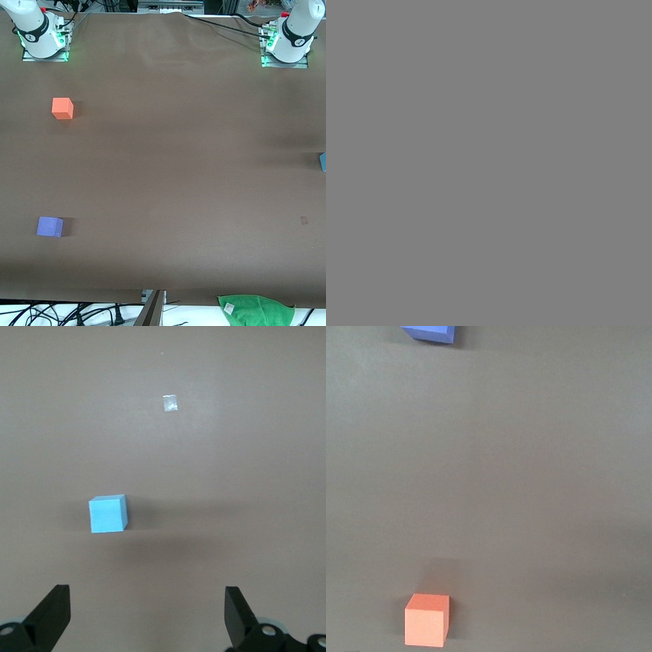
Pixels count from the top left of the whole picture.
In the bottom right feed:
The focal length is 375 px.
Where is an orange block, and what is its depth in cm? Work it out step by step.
Position in the image: (426, 619)
Edges: (427, 594), (427, 646)
Size in the image = 646 - 594 = 52 px
Real size ≈ 8.3 cm
Distance from the camera = focal length × real size / size in the image = 375 × 8.3 / 52 = 59.9 cm
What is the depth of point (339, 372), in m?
0.54
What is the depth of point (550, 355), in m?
0.53
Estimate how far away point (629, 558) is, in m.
0.61
